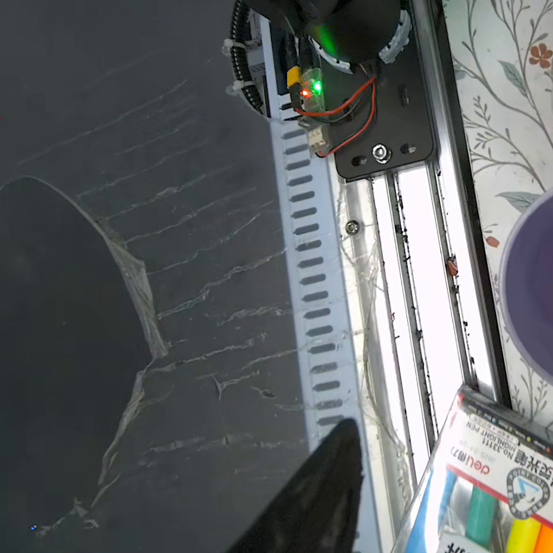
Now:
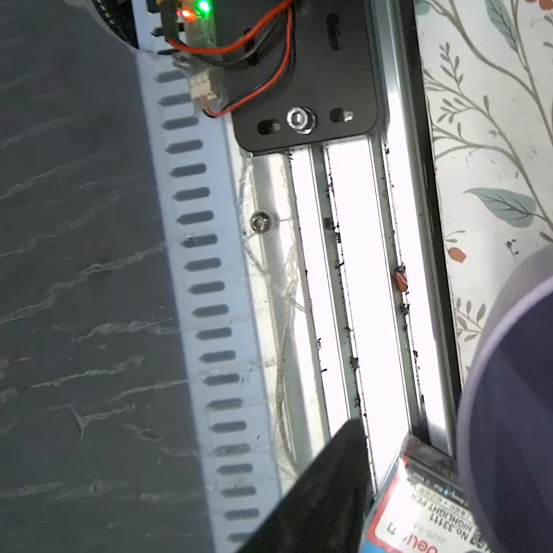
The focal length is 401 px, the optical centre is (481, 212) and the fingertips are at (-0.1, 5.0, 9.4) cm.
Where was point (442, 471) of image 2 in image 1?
[490, 407]
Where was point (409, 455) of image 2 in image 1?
[464, 397]
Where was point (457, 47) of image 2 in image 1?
[485, 98]
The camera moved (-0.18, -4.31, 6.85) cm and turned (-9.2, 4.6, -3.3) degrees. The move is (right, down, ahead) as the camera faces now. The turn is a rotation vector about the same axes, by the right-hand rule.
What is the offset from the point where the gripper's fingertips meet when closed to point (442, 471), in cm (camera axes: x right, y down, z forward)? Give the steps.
Same point in image 1: (490, 407)
Lens distortion: small
With the camera's turn undone = (490, 407) rotated by (9.2, -4.6, 3.3) degrees = (449, 332)
Shift in y = 332 - 471 = -139 px
Pixels from centre = 332 - 212 = 120 px
Depth = (focal length · move down - pixels from centre · move ahead) / shift = (401 · (-4.31) - 120 · 6.85) / (-139) = (-1728.31 - 822) / (-139) = -2550.31 / (-139) = 18.3 cm
Right of the camera ≈ -1.8 cm
Down from the camera ≈ 11.1 cm
From the fingertips = (right, down, depth) - fingertips = (-1.8, 11.1, 18.3) - (-0.1, 5.0, 9.4) = (-1.7, 6.1, 8.9) cm
Is that point where the fingertips would close? no
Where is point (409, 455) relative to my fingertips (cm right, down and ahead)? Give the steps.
Same point in image 1: (464, 397)
Lens distortion: small
With the camera's turn undone = (464, 397) rotated by (9.2, -4.6, 3.3) degrees = (425, 323)
Shift in y = 323 - 455 = -132 px
Pixels from centre = 323 - 212 = 111 px
Depth = (focal length · move down - pixels from centre · move ahead) / shift = (401 · (-4.31) - 111 · 6.85) / (-132) = (-1728.31 - 760.35) / (-132) = -2488.66 / (-132) = 18.9 cm
Right of the camera ≈ -3.4 cm
Down from the camera ≈ 10.8 cm
From the fingertips = (right, down, depth) - fingertips = (-3.4, 10.8, 18.9) - (-0.1, 5.0, 9.4) = (-3.3, 5.8, 9.5) cm
Is that point where the fingertips would close? no
